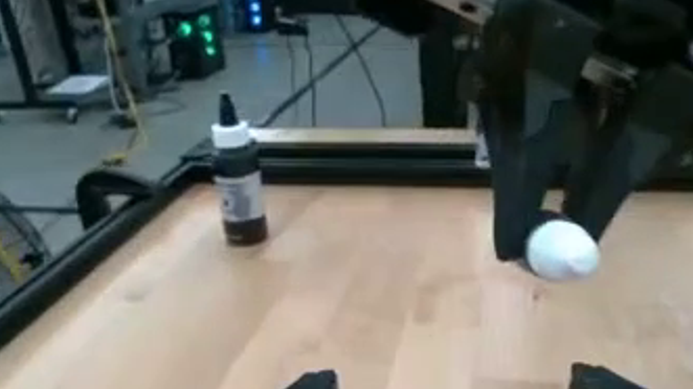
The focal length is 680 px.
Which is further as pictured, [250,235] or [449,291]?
[250,235]

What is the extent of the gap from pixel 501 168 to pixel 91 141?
383.6cm

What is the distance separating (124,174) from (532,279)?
371 millimetres

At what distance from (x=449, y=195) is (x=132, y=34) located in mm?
4460

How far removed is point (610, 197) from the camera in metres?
0.21

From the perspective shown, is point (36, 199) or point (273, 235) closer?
point (273, 235)

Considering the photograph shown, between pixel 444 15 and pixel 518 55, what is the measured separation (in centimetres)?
3.5

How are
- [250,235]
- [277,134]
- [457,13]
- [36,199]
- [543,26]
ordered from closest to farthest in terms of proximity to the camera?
[543,26] < [457,13] < [250,235] < [277,134] < [36,199]

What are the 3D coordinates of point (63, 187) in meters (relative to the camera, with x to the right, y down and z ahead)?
(-1.267, -0.025, 3.142)

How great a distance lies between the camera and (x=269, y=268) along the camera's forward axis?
510 millimetres

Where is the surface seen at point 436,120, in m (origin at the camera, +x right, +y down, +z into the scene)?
(0.139, -0.111, 1.045)

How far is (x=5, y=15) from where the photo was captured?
417.0 cm

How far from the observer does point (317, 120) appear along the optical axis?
3.59 meters

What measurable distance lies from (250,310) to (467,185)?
260mm

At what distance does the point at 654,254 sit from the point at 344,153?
324mm

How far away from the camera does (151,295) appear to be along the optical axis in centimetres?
48.4

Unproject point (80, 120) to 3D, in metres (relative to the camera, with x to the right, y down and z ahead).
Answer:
(-1.575, -0.430, 4.190)

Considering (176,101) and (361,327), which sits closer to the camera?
(361,327)

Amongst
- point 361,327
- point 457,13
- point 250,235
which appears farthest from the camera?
point 250,235

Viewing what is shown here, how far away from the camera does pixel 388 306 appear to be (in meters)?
0.44

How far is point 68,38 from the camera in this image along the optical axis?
461.1 cm

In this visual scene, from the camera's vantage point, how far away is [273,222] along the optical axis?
23.03 inches

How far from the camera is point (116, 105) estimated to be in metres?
4.40
